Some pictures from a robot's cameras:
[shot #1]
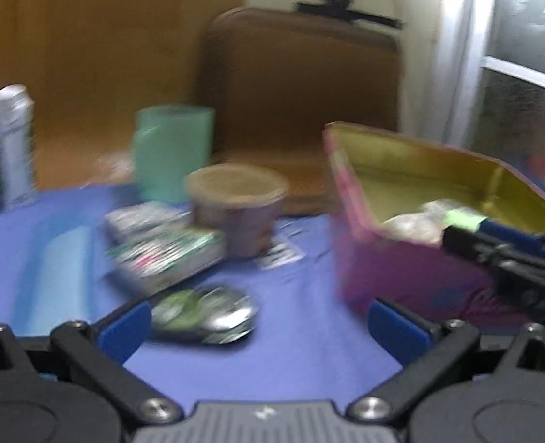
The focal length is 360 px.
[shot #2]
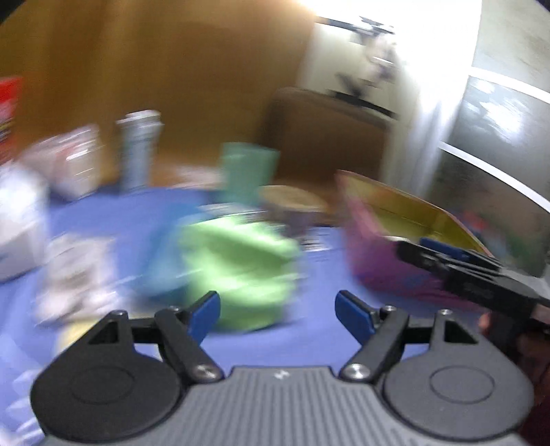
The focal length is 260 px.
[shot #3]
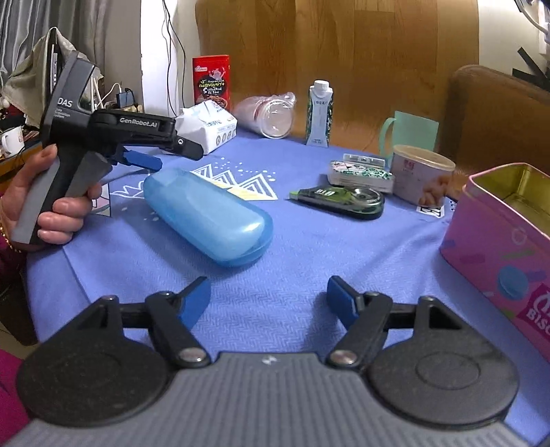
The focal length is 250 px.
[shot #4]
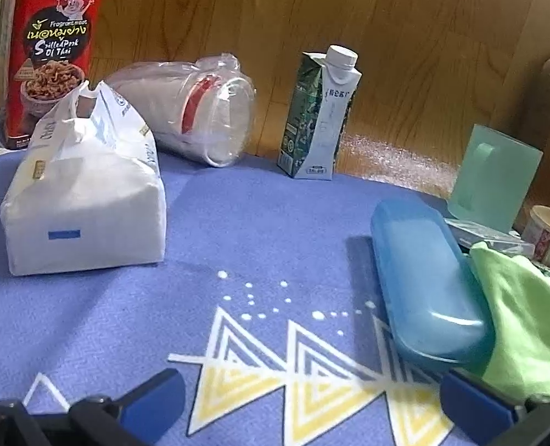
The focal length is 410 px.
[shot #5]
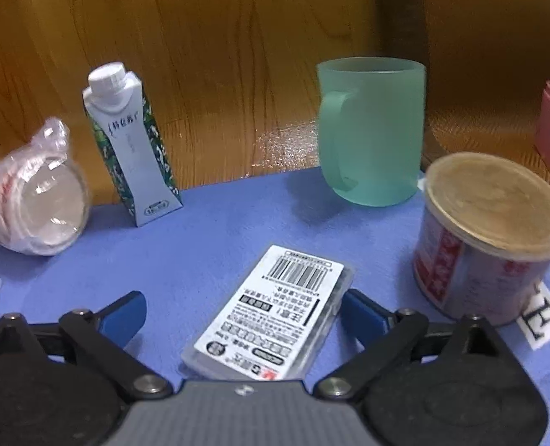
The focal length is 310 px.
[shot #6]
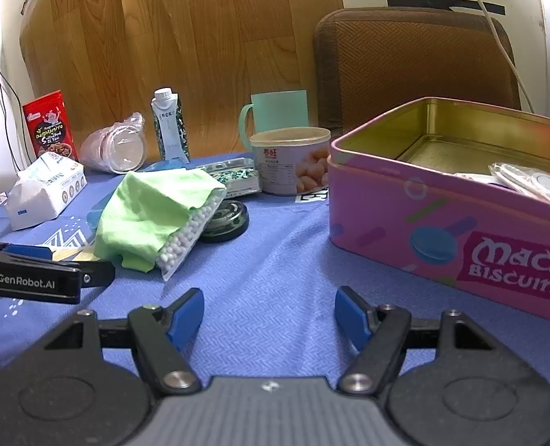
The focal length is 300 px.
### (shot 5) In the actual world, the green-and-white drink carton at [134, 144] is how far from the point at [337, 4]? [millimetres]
227

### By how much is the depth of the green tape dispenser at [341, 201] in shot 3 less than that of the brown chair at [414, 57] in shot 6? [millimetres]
140

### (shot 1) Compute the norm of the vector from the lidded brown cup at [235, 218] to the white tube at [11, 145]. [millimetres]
252

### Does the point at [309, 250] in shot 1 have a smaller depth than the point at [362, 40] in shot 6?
Yes.

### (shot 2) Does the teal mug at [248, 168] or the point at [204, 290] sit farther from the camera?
teal mug at [248, 168]

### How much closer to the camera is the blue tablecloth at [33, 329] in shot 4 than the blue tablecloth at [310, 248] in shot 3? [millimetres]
41

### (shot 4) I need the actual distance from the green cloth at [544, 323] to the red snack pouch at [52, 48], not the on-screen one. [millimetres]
432

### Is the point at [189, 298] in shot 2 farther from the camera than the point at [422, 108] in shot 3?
No.

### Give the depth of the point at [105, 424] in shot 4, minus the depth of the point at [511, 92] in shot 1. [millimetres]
-455

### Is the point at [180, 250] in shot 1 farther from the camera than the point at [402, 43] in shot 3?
No.

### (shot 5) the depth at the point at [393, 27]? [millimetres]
242

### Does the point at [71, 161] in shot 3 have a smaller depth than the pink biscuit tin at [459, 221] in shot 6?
No.

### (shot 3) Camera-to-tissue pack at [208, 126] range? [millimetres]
380

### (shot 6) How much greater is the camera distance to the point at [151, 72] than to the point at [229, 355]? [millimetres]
363

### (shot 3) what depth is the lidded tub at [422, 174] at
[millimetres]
248

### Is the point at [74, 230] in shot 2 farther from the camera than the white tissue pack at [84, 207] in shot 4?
Yes.

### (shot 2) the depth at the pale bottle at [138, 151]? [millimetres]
326

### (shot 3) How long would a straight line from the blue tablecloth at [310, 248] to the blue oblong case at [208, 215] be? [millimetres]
80

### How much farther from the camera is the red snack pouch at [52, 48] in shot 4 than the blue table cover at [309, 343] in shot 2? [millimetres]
119

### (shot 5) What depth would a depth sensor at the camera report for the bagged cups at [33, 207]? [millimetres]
197

